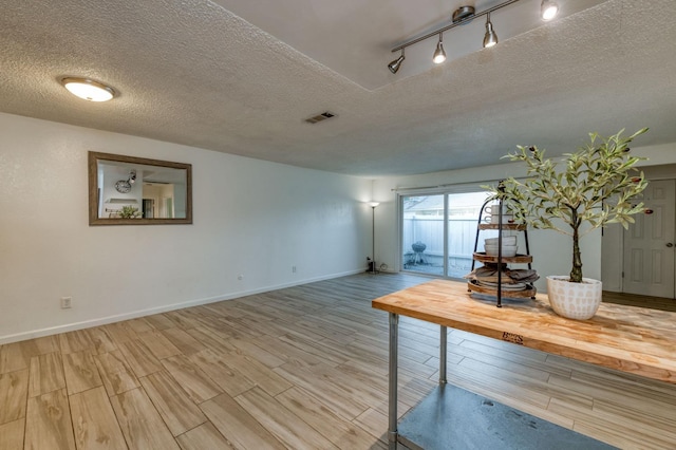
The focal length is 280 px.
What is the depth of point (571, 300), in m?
1.216
